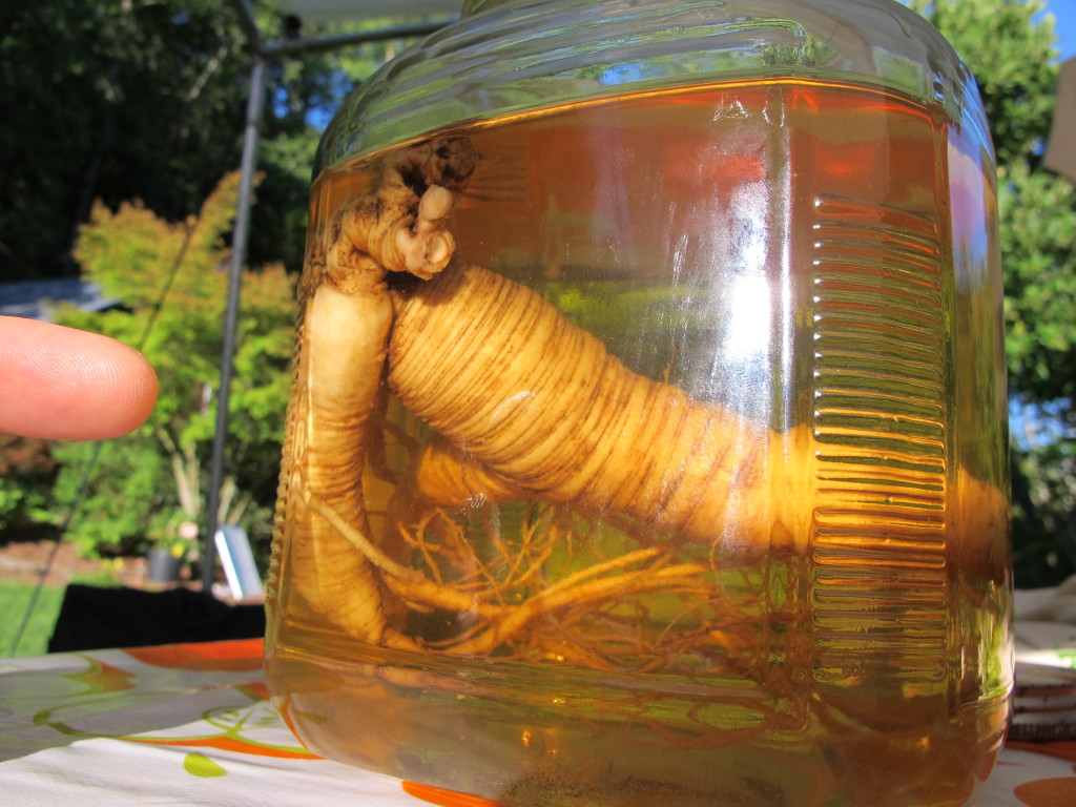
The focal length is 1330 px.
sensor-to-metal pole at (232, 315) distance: 3.7 metres
